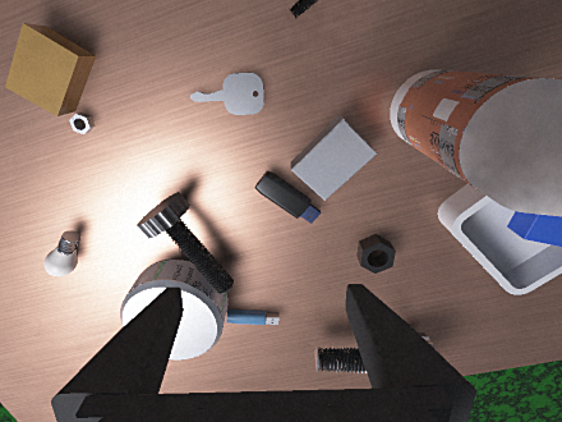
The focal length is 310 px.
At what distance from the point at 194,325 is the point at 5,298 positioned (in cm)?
19.3

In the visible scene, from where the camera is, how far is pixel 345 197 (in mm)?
246

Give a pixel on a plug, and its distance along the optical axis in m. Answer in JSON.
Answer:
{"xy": [286, 197], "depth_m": 0.235}

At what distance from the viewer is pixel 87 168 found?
0.234 metres

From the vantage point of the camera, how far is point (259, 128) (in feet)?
0.723

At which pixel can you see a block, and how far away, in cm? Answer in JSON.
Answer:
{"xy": [332, 157], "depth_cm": 21.2}

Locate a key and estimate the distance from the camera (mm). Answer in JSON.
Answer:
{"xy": [238, 93], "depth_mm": 206}

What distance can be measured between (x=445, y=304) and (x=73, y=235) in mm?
323

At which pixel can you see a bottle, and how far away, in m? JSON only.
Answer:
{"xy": [548, 148], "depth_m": 0.101}

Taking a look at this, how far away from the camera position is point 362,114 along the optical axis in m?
0.216

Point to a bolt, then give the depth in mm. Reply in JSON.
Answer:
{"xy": [184, 239], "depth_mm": 235}

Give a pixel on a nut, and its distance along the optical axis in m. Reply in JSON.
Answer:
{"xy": [378, 260], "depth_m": 0.265}

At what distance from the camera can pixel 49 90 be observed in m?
0.189

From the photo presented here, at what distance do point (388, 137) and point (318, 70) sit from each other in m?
0.069

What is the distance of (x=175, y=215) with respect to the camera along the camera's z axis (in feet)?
0.712

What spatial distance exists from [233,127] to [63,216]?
0.535 feet

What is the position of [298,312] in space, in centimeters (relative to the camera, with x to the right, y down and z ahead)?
(1.5, 9.2, 29.9)

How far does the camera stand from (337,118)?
0.211m

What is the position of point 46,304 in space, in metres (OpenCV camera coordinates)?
(-0.222, 0.088, 0.296)

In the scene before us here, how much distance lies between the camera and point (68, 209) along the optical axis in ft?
0.820
